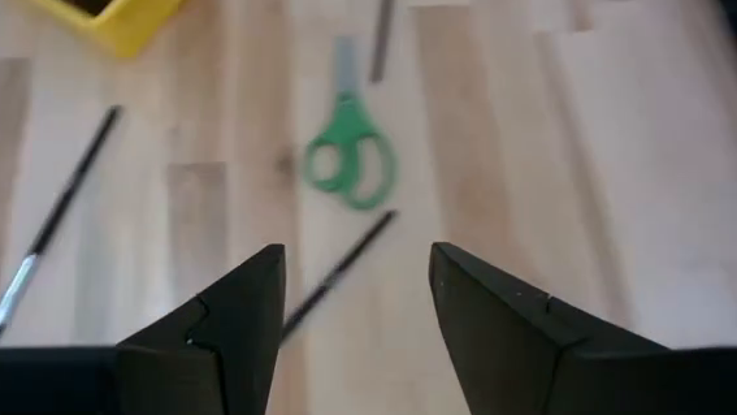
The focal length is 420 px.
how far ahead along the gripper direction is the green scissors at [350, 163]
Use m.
0.162
